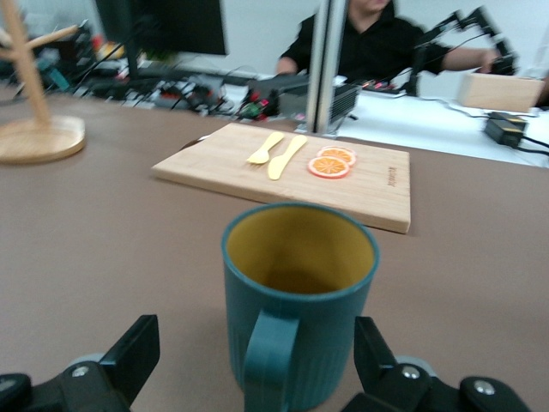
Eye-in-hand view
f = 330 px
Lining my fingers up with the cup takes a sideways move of 20 millimeters right.
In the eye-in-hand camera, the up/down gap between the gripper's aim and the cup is 25 millimeters up.
